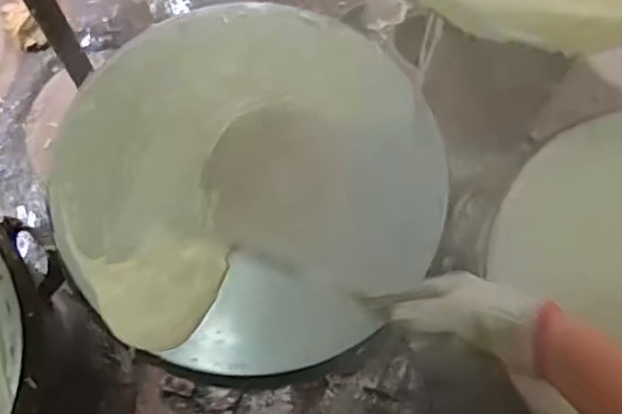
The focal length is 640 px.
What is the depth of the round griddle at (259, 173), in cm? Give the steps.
Endpoints: (47, 190), (449, 190)
Physical size ~ 40.2 cm
Apparent size = 449 - 47 = 402 px
Depth = focal length * physical size / apparent size = 640 * 40.2 / 402 = 64.0 cm
